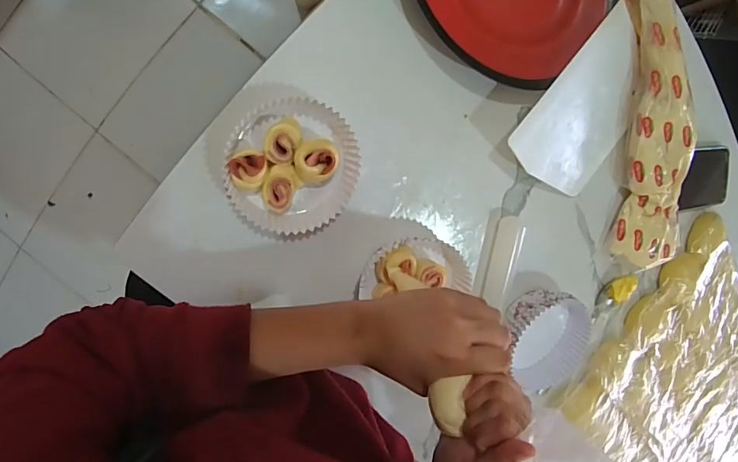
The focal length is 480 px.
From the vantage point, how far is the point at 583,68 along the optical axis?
14.80 inches

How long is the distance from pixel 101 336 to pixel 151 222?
0.11m

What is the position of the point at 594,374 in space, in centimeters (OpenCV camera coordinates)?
(27.1, 16.4, 50.2)

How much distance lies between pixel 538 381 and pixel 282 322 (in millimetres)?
322

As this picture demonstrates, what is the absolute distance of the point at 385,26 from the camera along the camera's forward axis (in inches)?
14.24

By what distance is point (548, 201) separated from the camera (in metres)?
0.45

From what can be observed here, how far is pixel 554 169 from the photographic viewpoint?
41.4 centimetres

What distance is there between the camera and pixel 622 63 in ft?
1.31

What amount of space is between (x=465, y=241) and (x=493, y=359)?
15.0 cm

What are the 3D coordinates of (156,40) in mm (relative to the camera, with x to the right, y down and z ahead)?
(-501, -467, 1003)

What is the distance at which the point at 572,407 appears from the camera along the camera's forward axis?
1.683ft

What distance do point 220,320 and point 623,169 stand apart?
0.42 m

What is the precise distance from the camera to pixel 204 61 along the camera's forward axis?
105.8 centimetres

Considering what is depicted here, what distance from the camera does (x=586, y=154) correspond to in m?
0.43

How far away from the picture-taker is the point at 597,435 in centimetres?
53.0

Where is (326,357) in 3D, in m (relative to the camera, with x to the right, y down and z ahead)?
(-0.028, 0.087, 0.320)

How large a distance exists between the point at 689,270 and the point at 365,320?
1.453 feet
